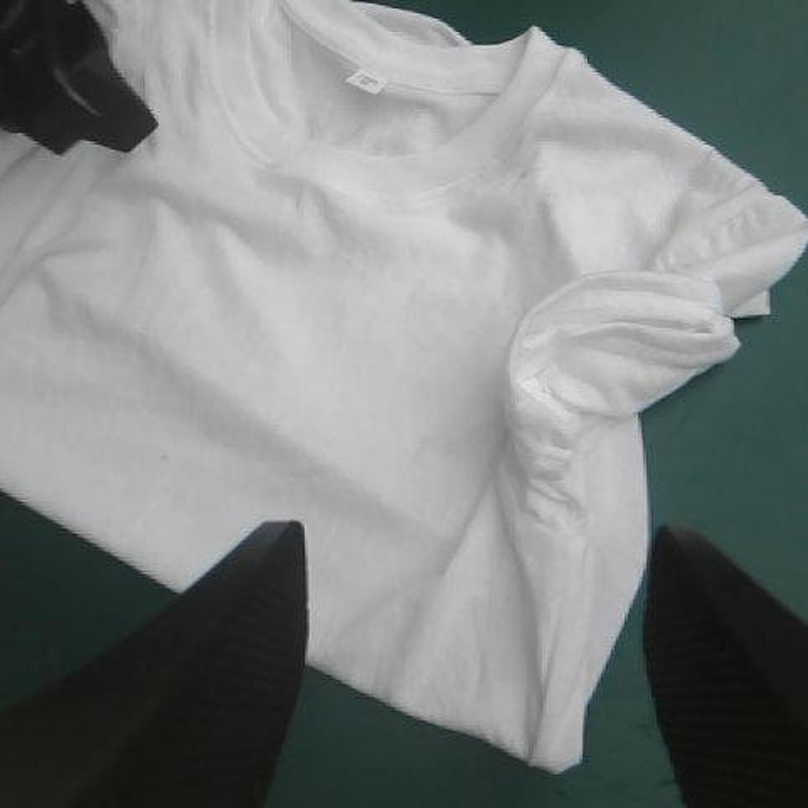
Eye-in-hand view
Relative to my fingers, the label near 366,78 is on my left.
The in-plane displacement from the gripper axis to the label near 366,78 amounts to 5.2cm left and 6.0cm up.
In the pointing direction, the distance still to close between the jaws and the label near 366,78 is 32.9cm.
